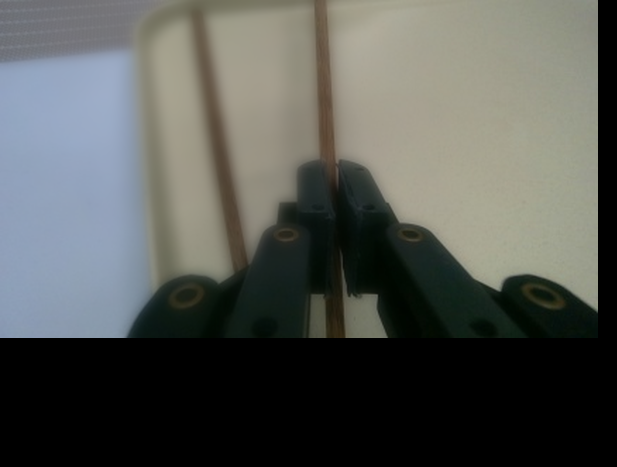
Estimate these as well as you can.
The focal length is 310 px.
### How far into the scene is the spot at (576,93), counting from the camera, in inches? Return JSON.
{"value_in": 7.6}

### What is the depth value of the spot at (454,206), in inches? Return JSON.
{"value_in": 5.5}

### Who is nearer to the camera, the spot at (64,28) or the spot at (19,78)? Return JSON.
{"value": "spot at (19,78)"}

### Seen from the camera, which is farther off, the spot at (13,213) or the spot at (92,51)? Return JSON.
{"value": "spot at (92,51)"}

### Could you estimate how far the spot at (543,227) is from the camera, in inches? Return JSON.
{"value_in": 5.5}

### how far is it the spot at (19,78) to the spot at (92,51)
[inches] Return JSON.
{"value_in": 1.5}

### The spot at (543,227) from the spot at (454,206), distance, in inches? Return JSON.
{"value_in": 1.6}

